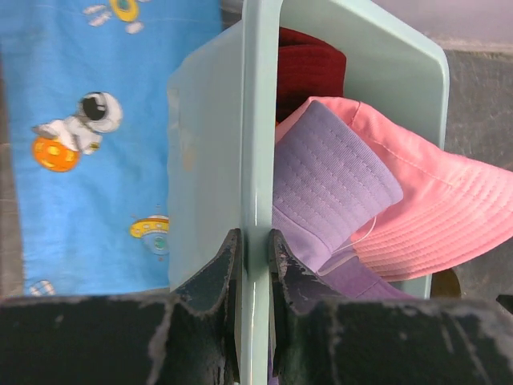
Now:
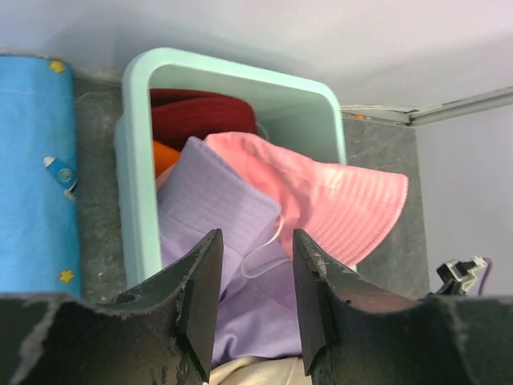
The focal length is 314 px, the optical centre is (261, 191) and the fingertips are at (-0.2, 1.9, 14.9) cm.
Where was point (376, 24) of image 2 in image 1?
out of view
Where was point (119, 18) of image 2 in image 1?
out of view
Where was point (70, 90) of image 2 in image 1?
[218, 19]
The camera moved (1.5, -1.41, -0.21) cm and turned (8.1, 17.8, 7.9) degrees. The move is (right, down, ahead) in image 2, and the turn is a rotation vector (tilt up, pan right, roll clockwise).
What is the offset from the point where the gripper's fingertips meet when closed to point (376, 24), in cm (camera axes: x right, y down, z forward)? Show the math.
In image 1: out of view, so can't triangulate
Depth ≈ 27.0 cm
Right of the camera ≈ 10.0 cm
Down from the camera ≈ -14.6 cm
Offset = (right, down, depth) - fingertips = (10.0, -14.6, 27.0) - (-0.2, 1.9, 14.9) = (10.2, -16.5, 12.1) cm
Between the fingers? no
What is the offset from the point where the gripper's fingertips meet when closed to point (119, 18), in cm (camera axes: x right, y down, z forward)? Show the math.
In image 1: out of view, so can't triangulate
Depth ≈ 23.2 cm
Right of the camera ≈ -10.6 cm
Down from the camera ≈ -13.0 cm
Offset = (right, down, depth) - fingertips = (-10.6, -13.0, 23.2) - (-0.2, 1.9, 14.9) = (-10.4, -14.9, 8.3) cm
Between the fingers? no
